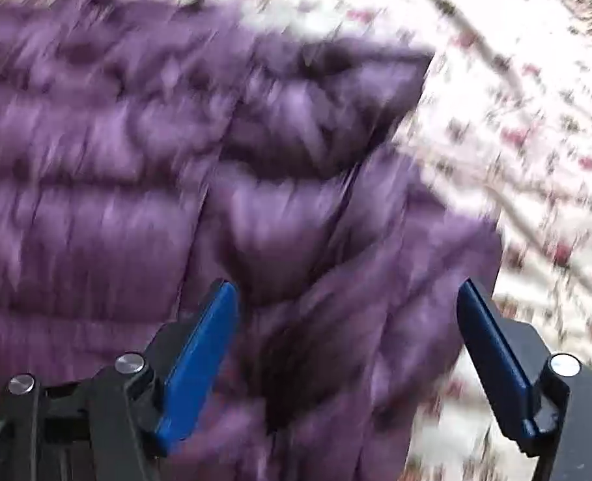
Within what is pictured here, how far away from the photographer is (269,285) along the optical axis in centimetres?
16.9

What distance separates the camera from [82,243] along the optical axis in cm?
16.0

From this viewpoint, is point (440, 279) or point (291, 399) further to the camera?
point (440, 279)

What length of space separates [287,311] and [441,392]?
0.349ft

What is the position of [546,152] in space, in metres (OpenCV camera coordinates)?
(0.215, -0.071, 0.291)

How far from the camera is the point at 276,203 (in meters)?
0.176

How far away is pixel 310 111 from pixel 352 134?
0.024 metres

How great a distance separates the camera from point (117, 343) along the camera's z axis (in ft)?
0.536

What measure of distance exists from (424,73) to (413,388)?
16.9 cm

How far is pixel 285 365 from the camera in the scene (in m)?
0.158

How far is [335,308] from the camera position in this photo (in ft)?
0.524

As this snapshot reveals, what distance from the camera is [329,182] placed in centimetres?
18.5

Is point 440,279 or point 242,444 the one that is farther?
point 440,279

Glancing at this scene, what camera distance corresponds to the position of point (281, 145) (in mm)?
185

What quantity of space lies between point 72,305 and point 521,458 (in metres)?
0.254

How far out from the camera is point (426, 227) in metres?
0.188

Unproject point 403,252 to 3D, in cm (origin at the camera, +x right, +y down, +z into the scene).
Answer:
(4.9, 0.6, 17.9)

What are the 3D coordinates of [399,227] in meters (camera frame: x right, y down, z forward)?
(0.047, -0.005, 0.180)

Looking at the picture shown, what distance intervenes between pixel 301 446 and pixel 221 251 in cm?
8.6

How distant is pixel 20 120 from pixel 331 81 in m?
0.168
